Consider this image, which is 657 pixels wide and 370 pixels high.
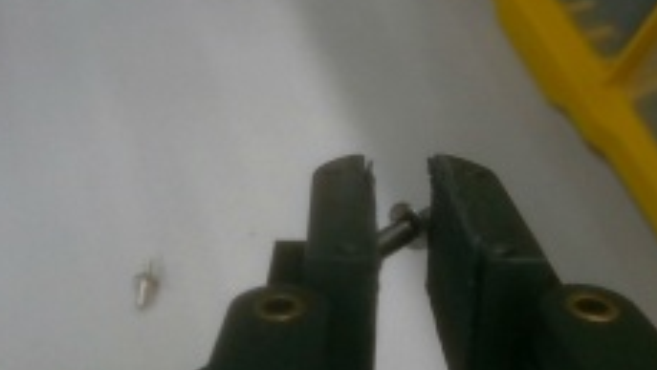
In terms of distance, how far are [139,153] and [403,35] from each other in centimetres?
12.6

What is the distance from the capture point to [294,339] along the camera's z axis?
0.066m

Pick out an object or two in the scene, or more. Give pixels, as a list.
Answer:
- small screw (400,225)

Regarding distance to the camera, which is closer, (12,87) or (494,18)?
(12,87)

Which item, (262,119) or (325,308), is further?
(262,119)

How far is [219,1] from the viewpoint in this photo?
283 millimetres

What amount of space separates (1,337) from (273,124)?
12.6 cm

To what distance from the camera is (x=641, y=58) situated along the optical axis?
0.225 metres

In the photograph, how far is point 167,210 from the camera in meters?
0.240

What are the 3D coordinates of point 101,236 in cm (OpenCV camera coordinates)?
(-8.4, 1.9, 23.4)

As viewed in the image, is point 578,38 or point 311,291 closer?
point 311,291

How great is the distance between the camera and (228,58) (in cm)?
27.0

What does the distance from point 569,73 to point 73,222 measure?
0.202m

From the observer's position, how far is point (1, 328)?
0.719ft

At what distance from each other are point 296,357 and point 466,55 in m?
0.235

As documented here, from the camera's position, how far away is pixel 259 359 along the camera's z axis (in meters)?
0.063

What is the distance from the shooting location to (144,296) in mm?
225

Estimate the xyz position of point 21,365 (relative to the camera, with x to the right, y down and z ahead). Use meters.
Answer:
(-0.104, 0.061, 0.214)
